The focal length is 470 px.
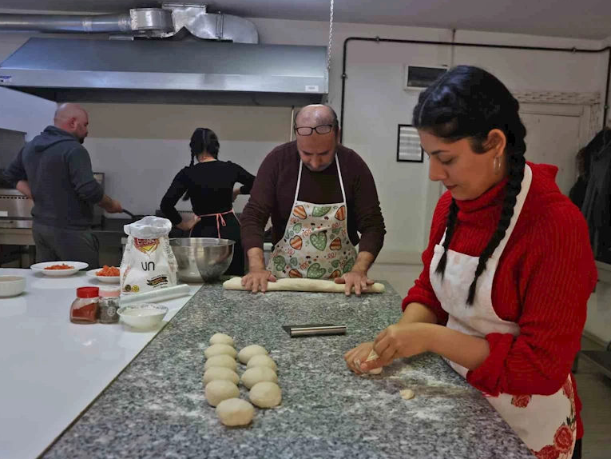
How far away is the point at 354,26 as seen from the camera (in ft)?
12.0

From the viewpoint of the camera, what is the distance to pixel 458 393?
2.74ft

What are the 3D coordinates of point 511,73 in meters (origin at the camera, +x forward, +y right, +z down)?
(3.77, 1.64, -1.25)

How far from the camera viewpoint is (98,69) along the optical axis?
2956 millimetres

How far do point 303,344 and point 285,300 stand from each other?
0.39 meters

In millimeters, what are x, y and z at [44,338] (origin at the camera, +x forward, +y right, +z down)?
(1049, -583, 243)

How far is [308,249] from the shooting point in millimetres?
1852

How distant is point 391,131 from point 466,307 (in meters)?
2.94

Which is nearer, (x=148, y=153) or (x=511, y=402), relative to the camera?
(x=511, y=402)

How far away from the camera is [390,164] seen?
3767 mm

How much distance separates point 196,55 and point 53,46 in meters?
0.94

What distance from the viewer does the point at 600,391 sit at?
2839 mm

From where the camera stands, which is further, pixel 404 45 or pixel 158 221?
pixel 404 45

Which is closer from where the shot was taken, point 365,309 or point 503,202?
point 503,202

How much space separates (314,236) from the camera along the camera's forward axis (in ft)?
6.08

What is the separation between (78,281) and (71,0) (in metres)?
2.49

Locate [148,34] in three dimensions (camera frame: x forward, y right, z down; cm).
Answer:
(325, -109, -134)

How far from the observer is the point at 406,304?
1.17 metres

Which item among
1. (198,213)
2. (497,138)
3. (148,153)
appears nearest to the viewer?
(497,138)

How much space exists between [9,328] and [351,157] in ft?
4.25

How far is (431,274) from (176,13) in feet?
9.60

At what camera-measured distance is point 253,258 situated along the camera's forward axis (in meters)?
1.70

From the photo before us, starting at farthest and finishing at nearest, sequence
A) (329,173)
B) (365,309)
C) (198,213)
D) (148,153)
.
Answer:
1. (148,153)
2. (198,213)
3. (329,173)
4. (365,309)
